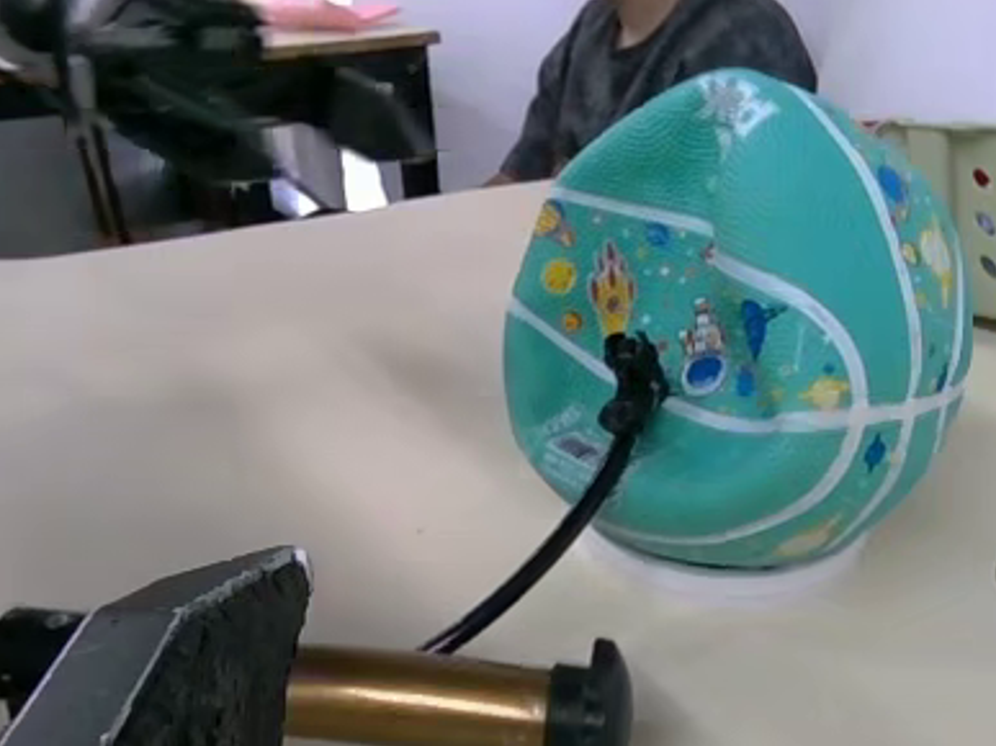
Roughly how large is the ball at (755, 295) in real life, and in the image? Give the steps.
Actual span ≈ 15.7 cm
Opposite edges: (652, 553), (831, 107)
Apparent span = √((831 − 652)² + (553 − 107)²) = 481 px
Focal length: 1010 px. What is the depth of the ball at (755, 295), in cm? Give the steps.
Distance = focal length × actual span ÷ apparent span = 1010 × 15.7 ÷ 481 = 33.0 cm
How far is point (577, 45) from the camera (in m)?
1.420
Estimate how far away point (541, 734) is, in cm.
27.7
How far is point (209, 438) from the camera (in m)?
0.488
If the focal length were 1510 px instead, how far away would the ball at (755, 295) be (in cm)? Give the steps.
Distance = focal length × actual span ÷ apparent span = 1510 × 15.7 ÷ 481 = 49.3 cm
